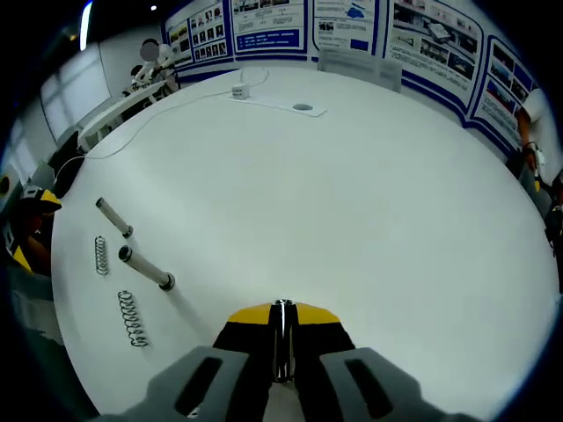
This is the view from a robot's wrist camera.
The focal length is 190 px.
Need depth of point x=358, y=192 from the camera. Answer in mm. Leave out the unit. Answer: 189
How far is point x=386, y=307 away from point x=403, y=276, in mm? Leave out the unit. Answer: 33
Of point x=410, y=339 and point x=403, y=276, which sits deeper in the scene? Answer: point x=403, y=276
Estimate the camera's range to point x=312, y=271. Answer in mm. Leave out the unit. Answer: 139
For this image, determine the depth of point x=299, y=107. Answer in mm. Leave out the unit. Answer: 333
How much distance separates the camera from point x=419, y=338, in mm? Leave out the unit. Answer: 97
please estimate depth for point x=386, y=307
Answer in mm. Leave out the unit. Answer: 118
